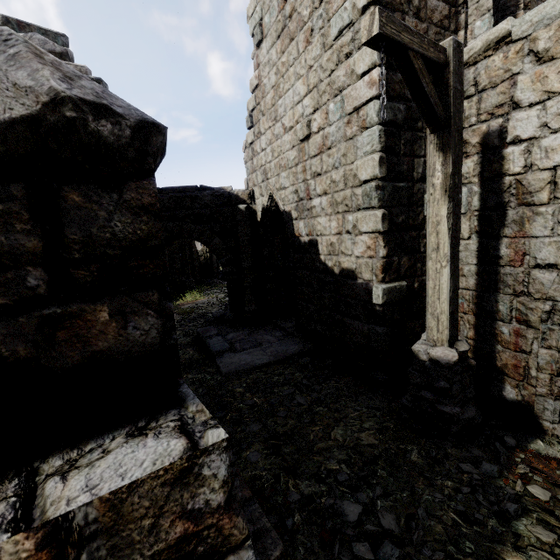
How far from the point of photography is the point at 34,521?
749 millimetres

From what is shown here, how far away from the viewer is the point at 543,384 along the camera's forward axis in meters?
3.79

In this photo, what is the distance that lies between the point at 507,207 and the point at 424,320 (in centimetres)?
233

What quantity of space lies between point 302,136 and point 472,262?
13.6 feet

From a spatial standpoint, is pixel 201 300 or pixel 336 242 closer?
pixel 336 242

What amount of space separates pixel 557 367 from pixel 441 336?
1566 mm

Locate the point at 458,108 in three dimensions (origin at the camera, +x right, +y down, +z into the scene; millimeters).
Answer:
(2057, -1976, 3234)

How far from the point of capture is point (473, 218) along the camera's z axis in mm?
4332

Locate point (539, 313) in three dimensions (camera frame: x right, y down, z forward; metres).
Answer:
(3.49, 0.45, 3.77)

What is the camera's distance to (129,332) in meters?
1.25

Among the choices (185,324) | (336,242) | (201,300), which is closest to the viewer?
(336,242)

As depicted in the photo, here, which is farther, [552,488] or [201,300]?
[201,300]

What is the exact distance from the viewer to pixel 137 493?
85cm

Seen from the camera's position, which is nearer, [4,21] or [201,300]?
[4,21]

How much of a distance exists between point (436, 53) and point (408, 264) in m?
2.99

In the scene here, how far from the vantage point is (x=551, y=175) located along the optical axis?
11.4ft

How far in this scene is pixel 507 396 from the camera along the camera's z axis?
4211 mm

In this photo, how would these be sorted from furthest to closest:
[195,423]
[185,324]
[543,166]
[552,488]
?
[185,324] > [543,166] > [552,488] > [195,423]

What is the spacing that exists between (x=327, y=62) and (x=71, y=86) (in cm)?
551

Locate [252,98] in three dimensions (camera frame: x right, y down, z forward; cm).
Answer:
(-80, -525, 810)

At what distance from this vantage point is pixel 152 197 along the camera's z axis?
125 centimetres

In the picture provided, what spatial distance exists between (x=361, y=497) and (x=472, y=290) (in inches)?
137

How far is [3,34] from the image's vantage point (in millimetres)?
973
